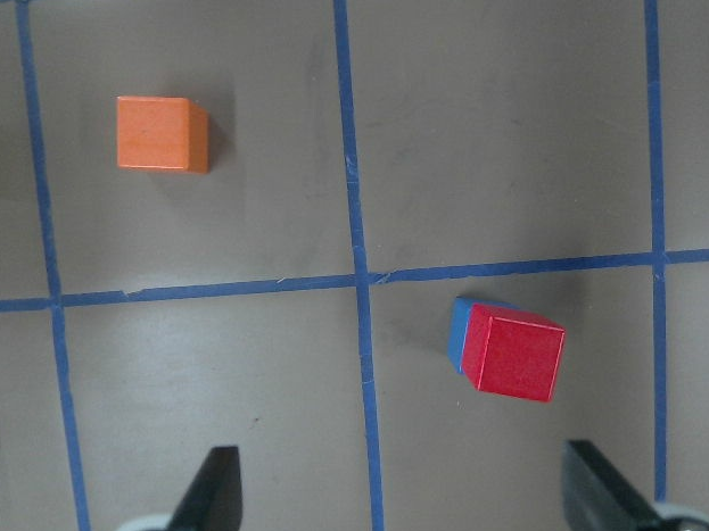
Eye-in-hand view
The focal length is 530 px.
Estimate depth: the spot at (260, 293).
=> 42.1 centimetres
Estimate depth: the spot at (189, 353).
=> 42.6 centimetres
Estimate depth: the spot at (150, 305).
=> 42.2 centimetres
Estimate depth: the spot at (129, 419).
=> 43.2 centimetres
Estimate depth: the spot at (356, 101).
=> 40.5 centimetres
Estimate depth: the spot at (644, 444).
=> 43.2 centimetres
